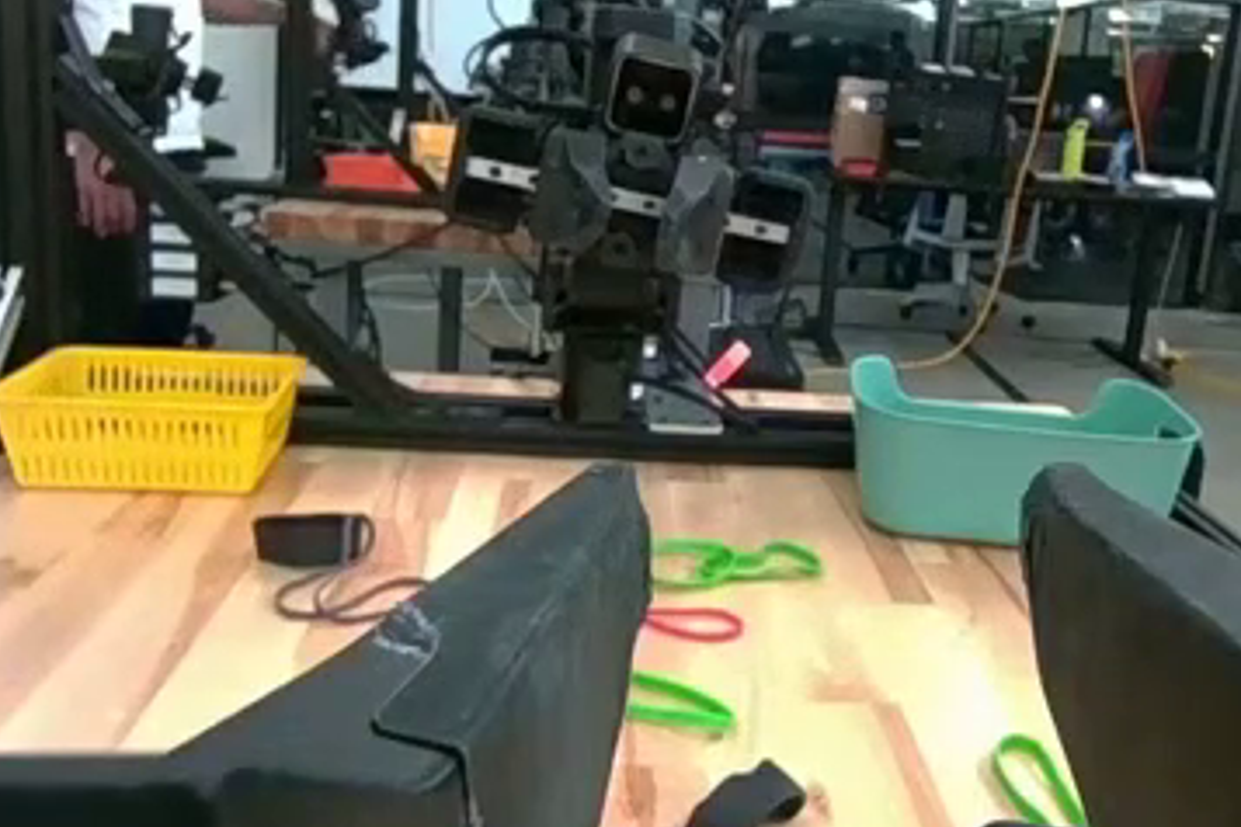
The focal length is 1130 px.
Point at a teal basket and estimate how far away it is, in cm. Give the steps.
Location: (954, 456)
Endpoints: (856, 443), (1182, 473)
Apparent size = √((1182 - 856)² + (473 - 443)²) = 327 px
True size ≈ 18.5 cm
Distance = focal length · true size / apparent size = 1130 · 18.5 / 327 = 63.9 cm
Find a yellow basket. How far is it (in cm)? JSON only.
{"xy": [161, 422], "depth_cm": 62.5}
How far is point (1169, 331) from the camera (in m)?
4.607
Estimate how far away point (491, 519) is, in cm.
64.6
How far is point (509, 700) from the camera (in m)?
0.064
